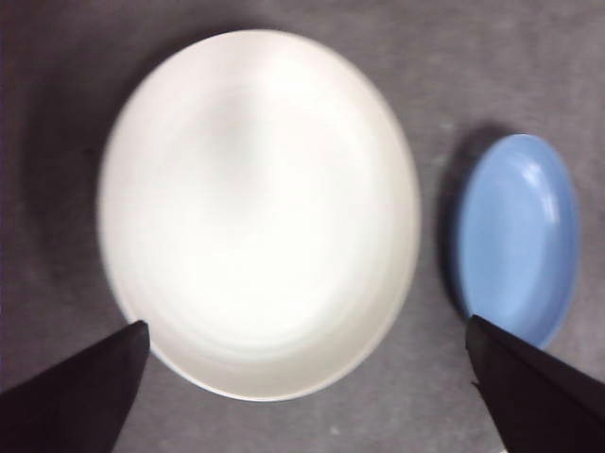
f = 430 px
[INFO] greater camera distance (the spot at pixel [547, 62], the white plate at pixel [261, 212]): The spot at pixel [547, 62].
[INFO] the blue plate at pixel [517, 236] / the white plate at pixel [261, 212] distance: 27.8 centimeters.
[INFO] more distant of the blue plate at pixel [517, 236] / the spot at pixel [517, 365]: The blue plate at pixel [517, 236].
